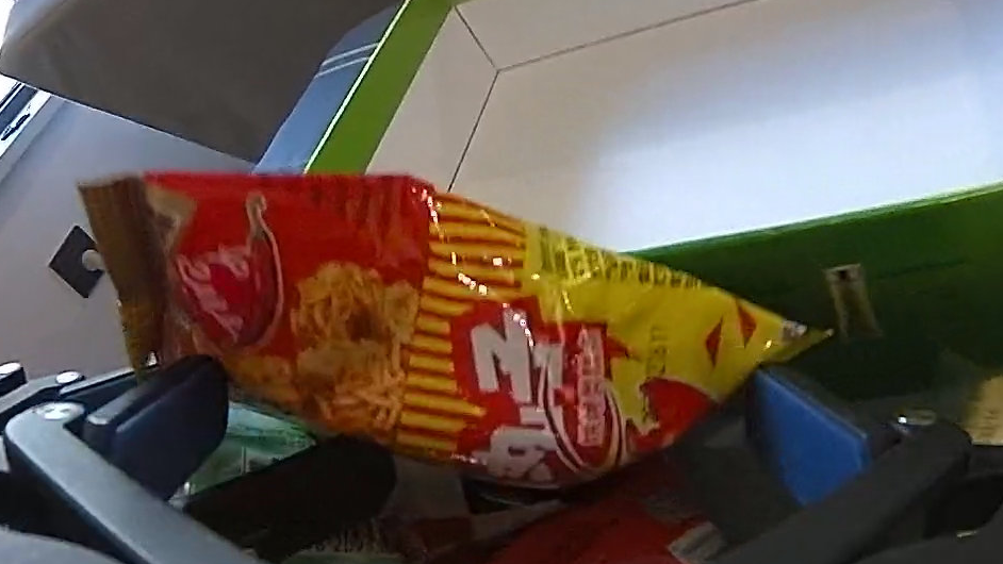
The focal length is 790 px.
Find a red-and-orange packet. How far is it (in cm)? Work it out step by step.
Pixel: (436, 326)
Opposite edges: (390, 447), (470, 202)
Apparent span = sqrt((470 - 390)^2 + (447 - 202)^2) = 258 px
Actual span: about 4.0 cm
Depth = focal length * actual span / apparent span = 790 * 4.0 / 258 = 12.2 cm
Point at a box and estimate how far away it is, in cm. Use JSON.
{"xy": [880, 66], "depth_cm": 26.7}
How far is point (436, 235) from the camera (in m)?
0.122
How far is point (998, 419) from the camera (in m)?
0.124
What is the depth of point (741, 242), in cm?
15.7
